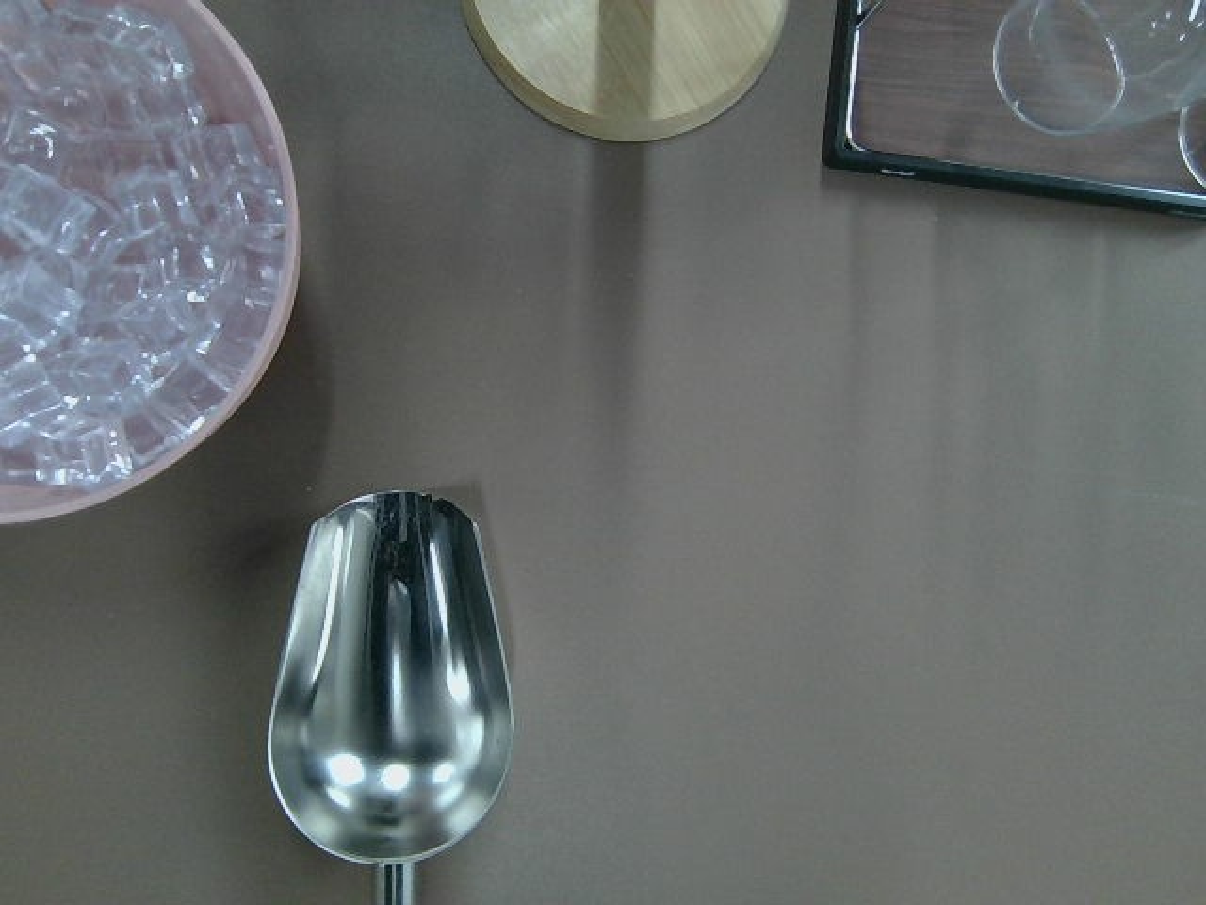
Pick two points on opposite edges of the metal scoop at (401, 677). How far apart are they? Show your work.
True size ≈ 14.6 cm
Opposite edges: (364, 862), (437, 500)
Apparent size = sqrt((437 - 364)^2 + (862 - 500)^2) = 369 px
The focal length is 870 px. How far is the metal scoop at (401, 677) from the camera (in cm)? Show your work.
Depth = focal length * true size / apparent size = 870 * 14.6 / 369 = 34.4 cm
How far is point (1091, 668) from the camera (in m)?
0.421
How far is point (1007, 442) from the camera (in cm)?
41.5
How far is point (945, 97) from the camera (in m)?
0.405
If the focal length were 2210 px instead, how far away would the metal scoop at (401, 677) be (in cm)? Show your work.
Depth = focal length * true size / apparent size = 2210 * 14.6 / 369 = 87.4 cm
